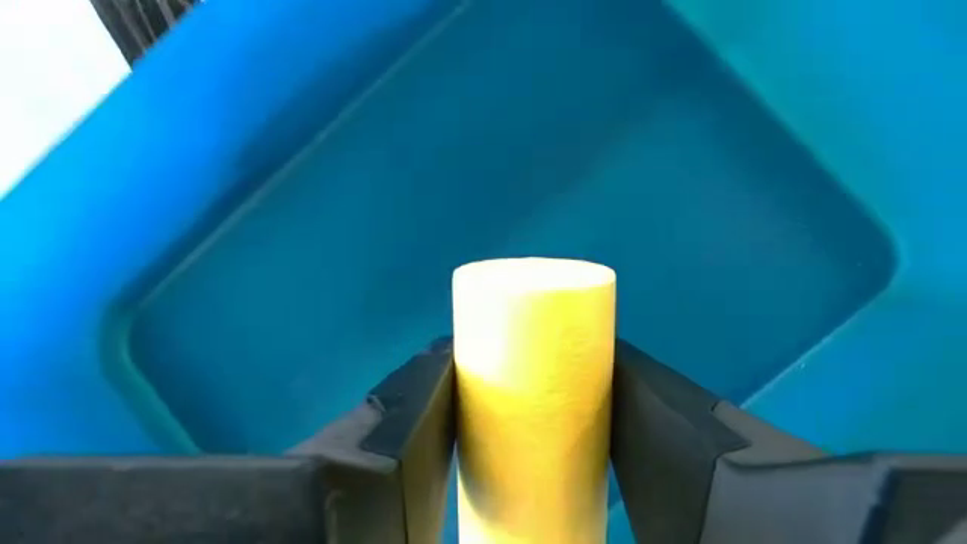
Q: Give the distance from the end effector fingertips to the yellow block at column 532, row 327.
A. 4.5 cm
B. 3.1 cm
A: B. 3.1 cm
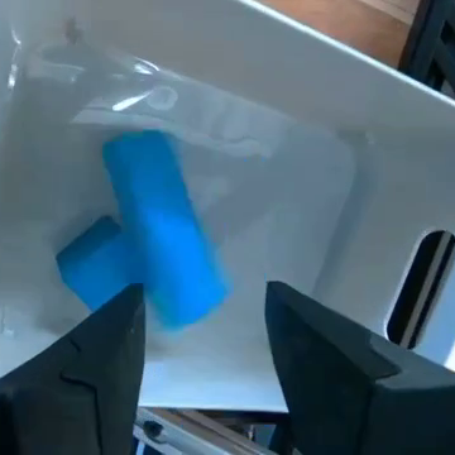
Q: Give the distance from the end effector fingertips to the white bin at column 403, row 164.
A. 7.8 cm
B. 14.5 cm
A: B. 14.5 cm
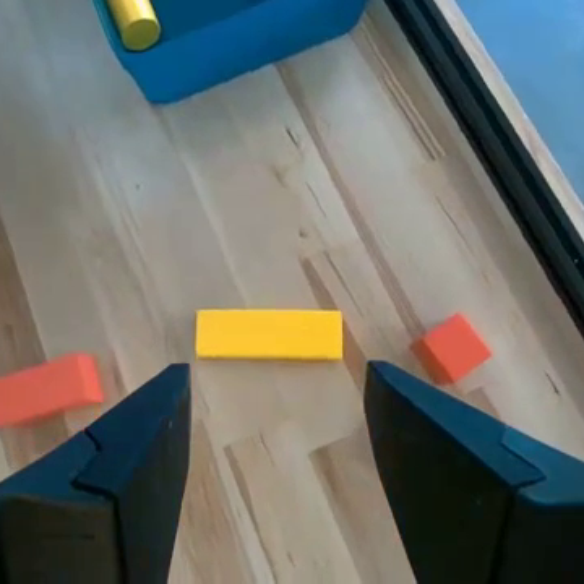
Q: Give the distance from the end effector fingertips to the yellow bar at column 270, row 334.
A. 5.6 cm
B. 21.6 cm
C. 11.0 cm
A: B. 21.6 cm
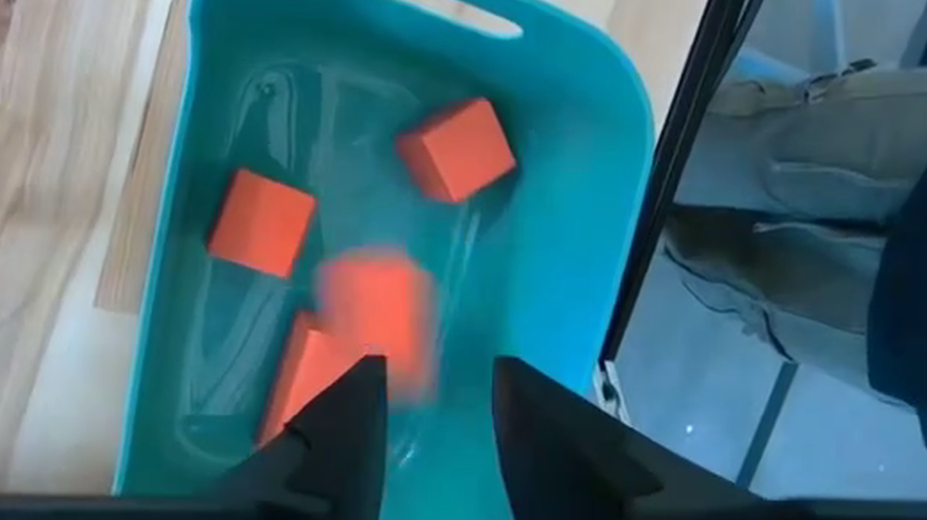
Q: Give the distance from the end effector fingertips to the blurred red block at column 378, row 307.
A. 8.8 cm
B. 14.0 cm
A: B. 14.0 cm
